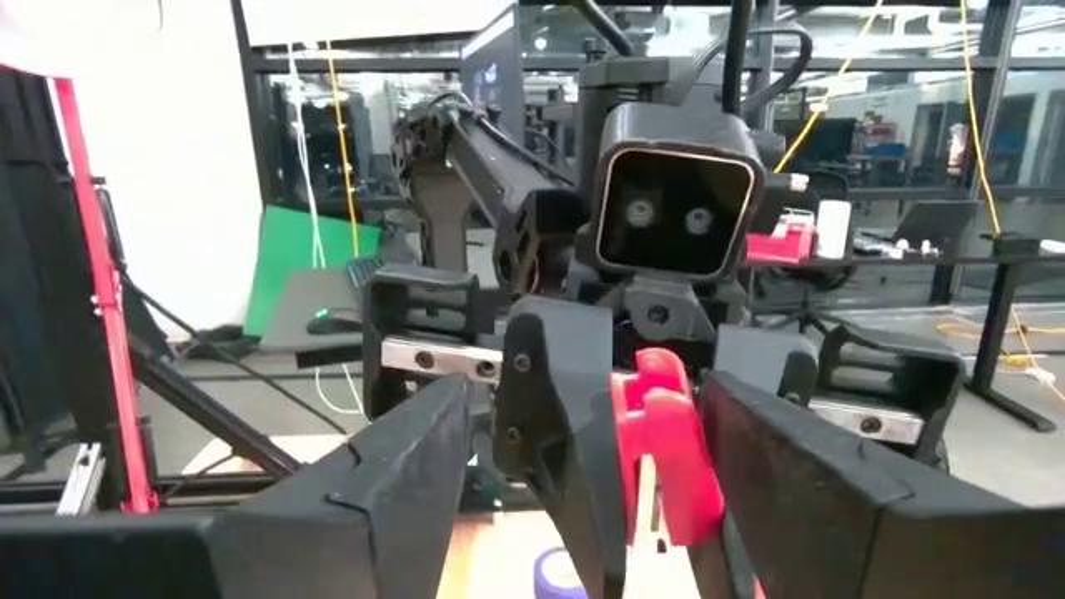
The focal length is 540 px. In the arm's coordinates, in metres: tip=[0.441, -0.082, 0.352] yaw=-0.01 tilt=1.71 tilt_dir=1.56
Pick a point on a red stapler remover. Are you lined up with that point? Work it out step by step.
Red stapler remover: at (661, 448)
Spot straight below the gripper: (591, 468)
Gap right in the picture ~ 0.012 m
Gap up in the picture ~ -0.009 m (measured in the arm's xy plane; from this camera angle, the point appears above the landing spot)
Picture right, in the arm's axes = (cos(yaw), sin(yaw)) = (cos(-0.01), sin(-0.01)) = (1.000, -0.010)
Picture up, in the arm's axes = (-sin(yaw), cos(yaw)) = (0.010, 1.000)
Move = gap right * picture right + gap up * picture up = 0.012 * (1.000, -0.010) + (-0.009) * (0.010, 1.000) = (0.012, -0.009) m
Goal = tip + move = (0.441, -0.082) + (0.012, -0.009) = (0.453, -0.091) m
Distance to move = sqrt(0.012**2 + (-0.009)**2) = 0.015 m
Lined up (within 0.02 m)? 0.015 < 0.02, so yes
